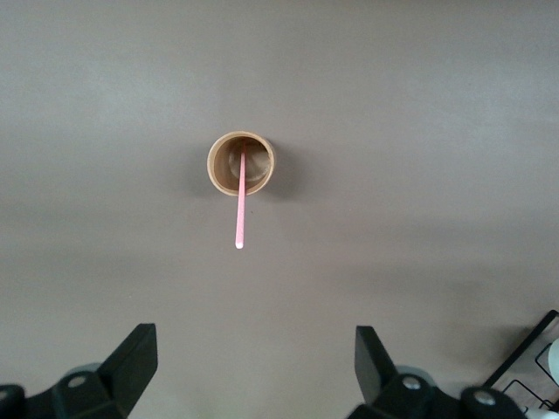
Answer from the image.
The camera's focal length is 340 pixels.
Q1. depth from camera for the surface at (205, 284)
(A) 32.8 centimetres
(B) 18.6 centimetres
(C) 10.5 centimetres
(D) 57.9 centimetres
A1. (D)

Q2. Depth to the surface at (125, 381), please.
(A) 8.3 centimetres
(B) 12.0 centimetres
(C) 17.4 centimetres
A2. (B)

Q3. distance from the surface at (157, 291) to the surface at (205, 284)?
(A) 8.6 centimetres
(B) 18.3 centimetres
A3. (A)

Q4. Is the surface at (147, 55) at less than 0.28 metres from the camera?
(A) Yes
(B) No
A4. (B)

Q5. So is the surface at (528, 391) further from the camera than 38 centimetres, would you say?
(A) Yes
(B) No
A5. (A)

